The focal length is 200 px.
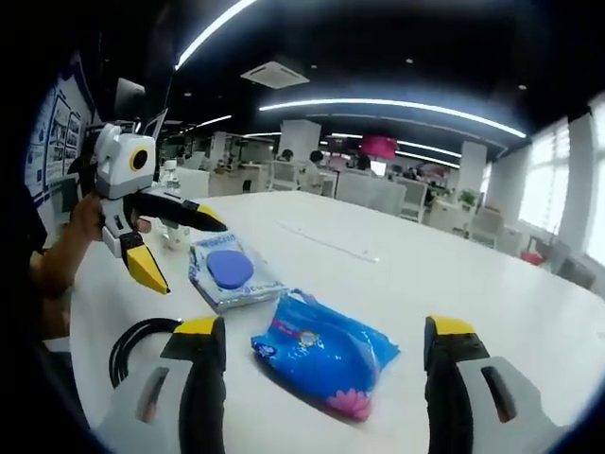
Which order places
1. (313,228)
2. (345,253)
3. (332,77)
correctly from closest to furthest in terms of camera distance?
(345,253), (313,228), (332,77)

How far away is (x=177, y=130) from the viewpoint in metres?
3.983

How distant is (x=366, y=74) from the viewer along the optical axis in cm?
243.7

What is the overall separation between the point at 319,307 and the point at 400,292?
0.208 m

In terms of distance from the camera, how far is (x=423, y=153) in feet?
14.408

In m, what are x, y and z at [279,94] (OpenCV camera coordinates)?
(-0.887, -2.910, 3.522)

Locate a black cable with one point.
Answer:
(131, 344)

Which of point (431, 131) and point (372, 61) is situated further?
point (431, 131)

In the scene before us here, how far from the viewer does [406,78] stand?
2269 mm

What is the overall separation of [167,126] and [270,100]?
3.055 metres

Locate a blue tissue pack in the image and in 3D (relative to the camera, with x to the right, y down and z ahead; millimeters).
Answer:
(325, 352), at (4, 107, 154)

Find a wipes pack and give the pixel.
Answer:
(228,271)

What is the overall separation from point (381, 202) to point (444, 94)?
9.458ft

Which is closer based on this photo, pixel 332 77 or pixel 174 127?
pixel 332 77

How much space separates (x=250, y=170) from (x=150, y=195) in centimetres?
449.2

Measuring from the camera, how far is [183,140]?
418.4 cm

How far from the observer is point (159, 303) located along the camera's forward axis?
0.646 ft

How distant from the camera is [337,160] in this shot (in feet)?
12.467

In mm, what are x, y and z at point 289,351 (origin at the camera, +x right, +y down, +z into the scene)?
(-29, 111, 159)

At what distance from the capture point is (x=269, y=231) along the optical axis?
51.8 cm
